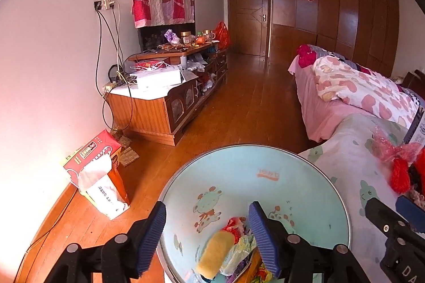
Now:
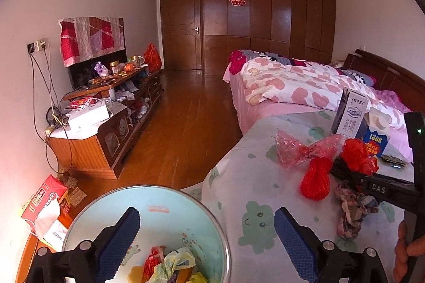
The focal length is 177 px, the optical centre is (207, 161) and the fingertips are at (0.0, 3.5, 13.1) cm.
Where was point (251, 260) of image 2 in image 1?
[369, 230]
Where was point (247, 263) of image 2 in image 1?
[366, 232]
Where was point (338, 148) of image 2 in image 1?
[415, 155]
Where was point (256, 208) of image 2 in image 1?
[366, 187]
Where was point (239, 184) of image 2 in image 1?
[351, 164]
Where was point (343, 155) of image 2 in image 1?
[417, 162]
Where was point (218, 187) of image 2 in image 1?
[330, 163]
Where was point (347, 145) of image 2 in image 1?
[423, 153]
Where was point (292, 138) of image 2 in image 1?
[385, 137]
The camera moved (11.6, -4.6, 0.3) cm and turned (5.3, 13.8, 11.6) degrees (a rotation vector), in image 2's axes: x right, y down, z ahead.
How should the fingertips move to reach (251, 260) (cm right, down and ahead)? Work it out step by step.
Match in image 1: (369, 230)
Lens distortion: too large to triangulate
Depth by eye ≈ 15.5 cm
Right of the camera ≈ 4.5 cm
Down from the camera ≈ 10.1 cm
From the fingertips = (right, down, depth) - fingertips = (4.5, 10.1, 15.5) - (0.0, 3.5, 13.1) = (4.5, 6.6, 2.4) cm
Would the fingertips close on that exact spot? no
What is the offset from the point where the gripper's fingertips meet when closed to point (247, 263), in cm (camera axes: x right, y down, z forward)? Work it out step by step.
Match in image 1: (366, 232)
Lens distortion: too large to triangulate
Depth by eye ≈ 15.3 cm
Right of the camera ≈ 4.1 cm
Down from the camera ≈ 10.3 cm
From the fingertips = (right, down, depth) - fingertips = (4.1, 10.3, 15.3) - (0.0, 3.5, 13.1) = (4.1, 6.8, 2.2) cm
Would the fingertips close on that exact spot? no
